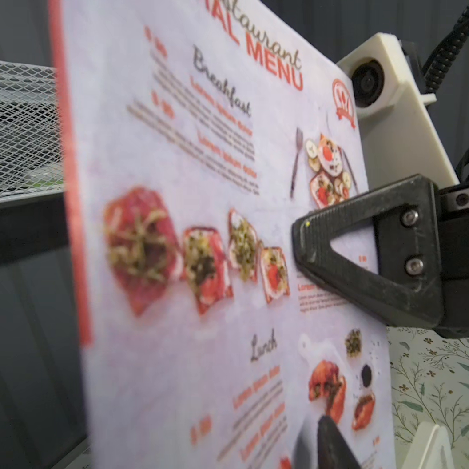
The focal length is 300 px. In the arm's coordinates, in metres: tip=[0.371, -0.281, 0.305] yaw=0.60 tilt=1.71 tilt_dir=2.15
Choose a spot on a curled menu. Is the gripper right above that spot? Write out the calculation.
Curled menu: at (211, 137)
Where the gripper would land: (268, 431)
Gap right in the image ≈ -0.006 m
Gap up in the image ≈ 0.010 m
Image right, in the arm's axes = (cos(yaw), sin(yaw)) = (cos(0.60), sin(0.60)) = (0.825, 0.565)
Image up, in the arm's axes = (-sin(yaw), cos(yaw)) = (-0.565, 0.825)
Move = gap right × image right + gap up × image up = -0.006 × (0.825, 0.565) + 0.010 × (-0.565, 0.825) = (-0.011, 0.005) m
Goal = tip + move = (0.371, -0.281) + (-0.011, 0.005) = (0.360, -0.276) m
Distance to move = √((-0.011)² + 0.005²) = 0.012 m
Lined up (within 0.02 m)? 0.012 < 0.02, so yes
